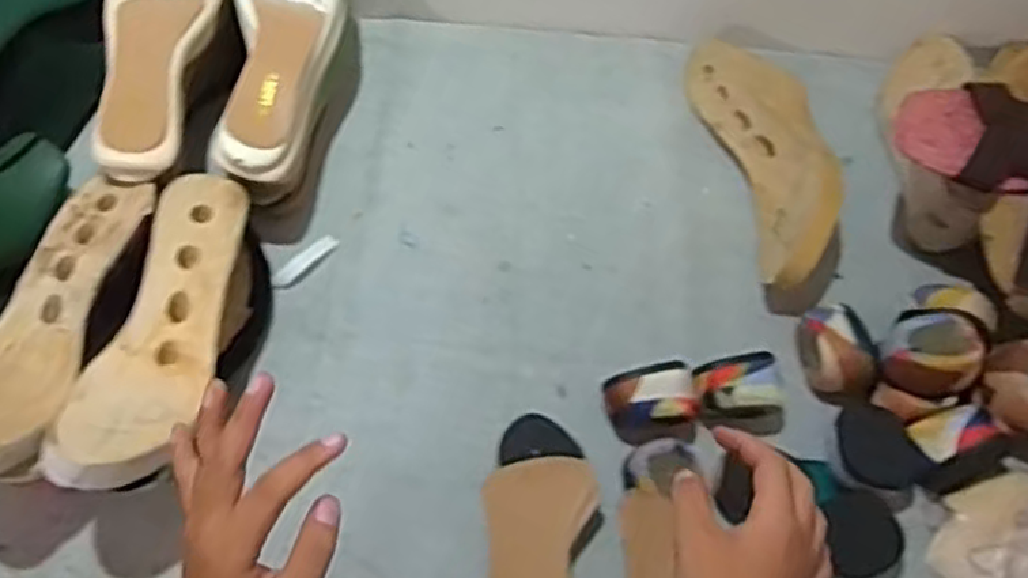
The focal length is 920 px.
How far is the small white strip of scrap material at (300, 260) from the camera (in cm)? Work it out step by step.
Edge pixels: (273, 288), (334, 237)
Actual size ~ 6.4 cm
Size in pixels = sqrt((334 - 273)**2 + (288 - 237)**2) = 80 px
Distance = focal length * actual size / size in pixels = 920 * 6.4 / 80 = 73.6 cm
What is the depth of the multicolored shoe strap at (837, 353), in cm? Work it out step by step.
Edge pixels: (836, 303), (836, 404)
Actual size ~ 7.4 cm
Size in pixels = 404 - 303 = 101 px
Distance = focal length * actual size / size in pixels = 920 * 7.4 / 101 = 67.4 cm
